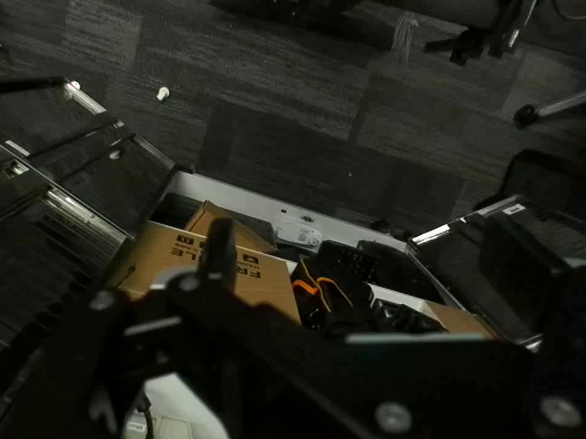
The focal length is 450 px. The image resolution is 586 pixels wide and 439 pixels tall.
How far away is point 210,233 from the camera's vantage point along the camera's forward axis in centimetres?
14.3

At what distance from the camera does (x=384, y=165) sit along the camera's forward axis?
5.552 feet

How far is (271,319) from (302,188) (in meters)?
1.60

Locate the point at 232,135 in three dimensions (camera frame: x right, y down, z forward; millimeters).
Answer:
(-217, -306, 1618)

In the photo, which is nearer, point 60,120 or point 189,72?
point 60,120

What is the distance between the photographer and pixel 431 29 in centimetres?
155.7

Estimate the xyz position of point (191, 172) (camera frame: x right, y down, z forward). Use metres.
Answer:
(-0.331, -0.152, 1.455)

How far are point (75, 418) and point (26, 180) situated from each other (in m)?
0.74

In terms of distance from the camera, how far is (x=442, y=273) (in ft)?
4.52

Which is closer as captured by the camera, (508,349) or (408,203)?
(508,349)

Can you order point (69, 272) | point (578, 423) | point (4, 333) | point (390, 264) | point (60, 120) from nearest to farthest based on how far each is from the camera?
point (578, 423)
point (4, 333)
point (69, 272)
point (60, 120)
point (390, 264)

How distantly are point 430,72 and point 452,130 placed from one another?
0.23 meters

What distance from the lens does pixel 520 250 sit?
5.37 inches

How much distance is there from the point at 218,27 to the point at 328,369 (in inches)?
63.63

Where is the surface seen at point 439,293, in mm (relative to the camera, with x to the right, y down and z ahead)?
(429, 217, 1310)

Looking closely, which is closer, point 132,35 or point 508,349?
point 508,349

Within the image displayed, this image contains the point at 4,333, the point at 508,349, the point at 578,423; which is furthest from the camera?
the point at 4,333

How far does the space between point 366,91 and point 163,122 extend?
2.407 ft

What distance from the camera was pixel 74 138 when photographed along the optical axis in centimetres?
94.8

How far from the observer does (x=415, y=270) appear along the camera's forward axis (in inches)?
56.84

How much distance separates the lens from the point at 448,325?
1067 mm

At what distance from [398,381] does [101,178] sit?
2.978ft

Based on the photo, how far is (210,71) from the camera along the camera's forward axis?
1.56 m
